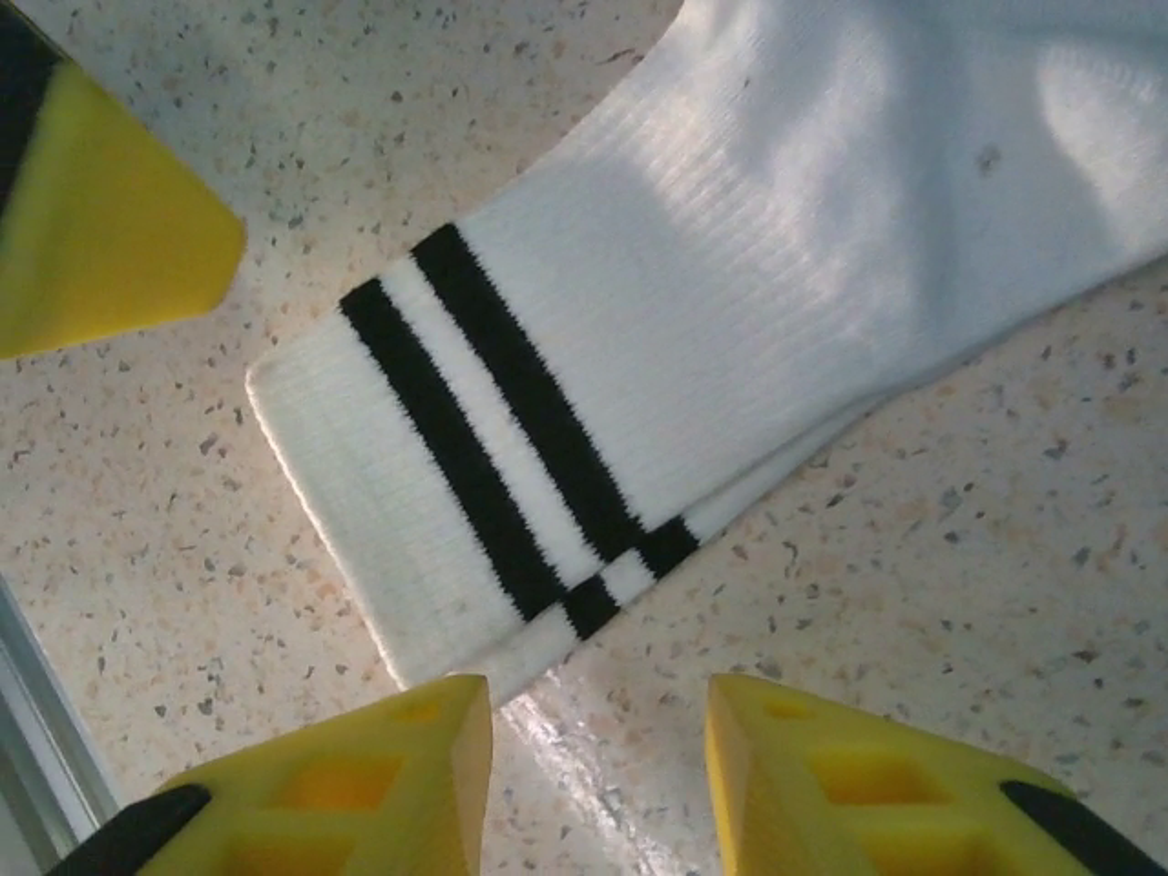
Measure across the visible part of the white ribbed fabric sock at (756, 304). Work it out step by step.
True size ≈ 7.4 cm
Endpoints: (613, 92), (840, 428)
Size in the image = √((840 - 613)² + (428 - 92)²) = 405 px
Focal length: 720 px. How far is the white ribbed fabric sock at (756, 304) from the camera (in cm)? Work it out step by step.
Depth = focal length · true size / size in the image = 720 · 7.4 / 405 = 13.2 cm
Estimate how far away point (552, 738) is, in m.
0.135
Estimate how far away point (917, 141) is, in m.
0.118
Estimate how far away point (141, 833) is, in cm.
5.7
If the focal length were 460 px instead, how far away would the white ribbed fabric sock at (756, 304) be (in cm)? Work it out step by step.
Depth = focal length · true size / size in the image = 460 · 7.4 / 405 = 8.4 cm
